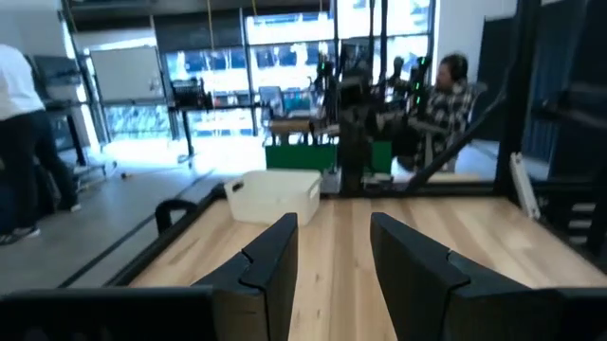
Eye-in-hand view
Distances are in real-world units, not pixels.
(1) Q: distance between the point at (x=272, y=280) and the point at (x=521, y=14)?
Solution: Around 32.6 inches.
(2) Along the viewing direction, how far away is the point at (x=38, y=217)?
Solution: Around 113.3 inches.
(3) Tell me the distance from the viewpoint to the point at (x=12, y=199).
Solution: Around 101.9 inches.
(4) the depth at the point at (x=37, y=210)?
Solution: Around 109.4 inches.
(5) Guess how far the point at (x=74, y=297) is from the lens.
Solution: Around 1.4 inches.
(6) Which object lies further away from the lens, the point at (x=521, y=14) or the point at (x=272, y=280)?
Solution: The point at (x=521, y=14).
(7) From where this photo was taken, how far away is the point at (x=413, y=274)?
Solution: Around 2.9 inches.
